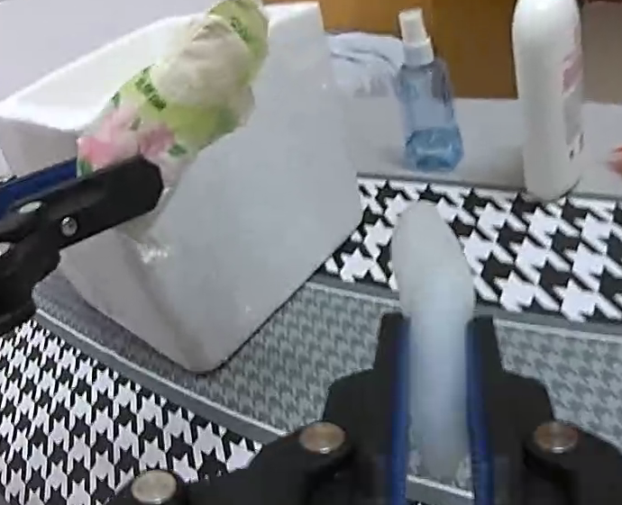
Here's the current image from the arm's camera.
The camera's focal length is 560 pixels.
i need the depth for the foam box seen at (256, 225)

31.0 centimeters.

what is the distance from camera to the blue spray bottle seen at (427, 108) minus the distance to the tissue pack seen at (184, 99)

22.5 centimeters.

How far back from the lens is the surface at (398, 43)?

140.8 centimeters.

Which is at less depth: the surface at (362, 305) or the surface at (512, 428)?

The surface at (512, 428).

Is the surface at (519, 246) more distant from the camera than 20 centimeters?

Yes.

In this image, which is closer: the surface at (214, 98) or the surface at (598, 56)?

The surface at (214, 98).

distance the blue spray bottle seen at (427, 108) and the tissue pack seen at (184, 99)

26.7 centimeters.

From the camera, how far is the surface at (343, 203)?

36.8 centimeters.

